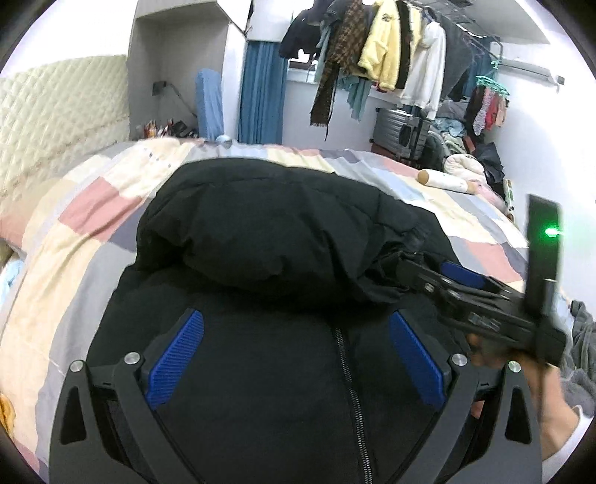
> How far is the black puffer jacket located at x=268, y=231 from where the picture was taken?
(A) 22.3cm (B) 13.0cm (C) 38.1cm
A
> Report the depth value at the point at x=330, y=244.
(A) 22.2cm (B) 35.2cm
A
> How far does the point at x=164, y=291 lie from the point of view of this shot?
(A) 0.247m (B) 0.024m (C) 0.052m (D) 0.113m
A
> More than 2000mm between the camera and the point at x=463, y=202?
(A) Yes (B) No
B
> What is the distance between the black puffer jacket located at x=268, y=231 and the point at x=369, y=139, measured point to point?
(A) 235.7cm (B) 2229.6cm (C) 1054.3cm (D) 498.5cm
A
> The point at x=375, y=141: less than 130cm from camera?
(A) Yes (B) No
B
